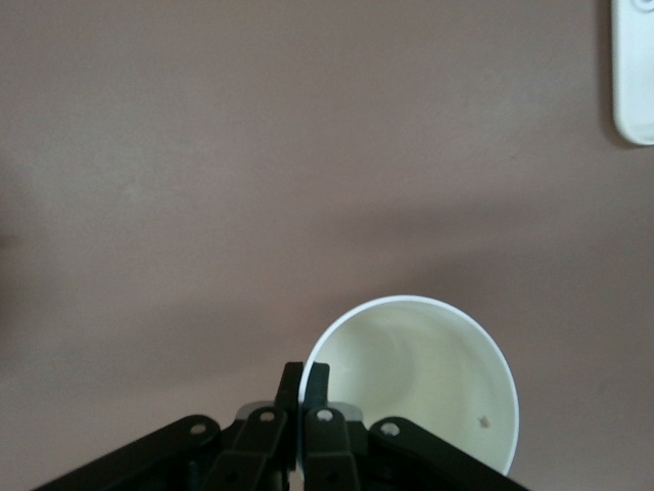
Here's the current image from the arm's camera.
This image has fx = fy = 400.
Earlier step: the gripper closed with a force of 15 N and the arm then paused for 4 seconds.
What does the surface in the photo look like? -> It is a smooth, plain brownish-grey surface with a slight sheen.
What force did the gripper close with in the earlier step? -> 15 N
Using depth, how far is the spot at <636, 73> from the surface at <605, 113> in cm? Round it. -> 4
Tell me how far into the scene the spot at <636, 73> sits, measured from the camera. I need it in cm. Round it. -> 36
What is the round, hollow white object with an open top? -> It is a white cup, seen from above.
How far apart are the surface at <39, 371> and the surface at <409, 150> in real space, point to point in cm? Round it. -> 38
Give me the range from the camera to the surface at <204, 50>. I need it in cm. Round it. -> 33
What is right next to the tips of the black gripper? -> a white cup
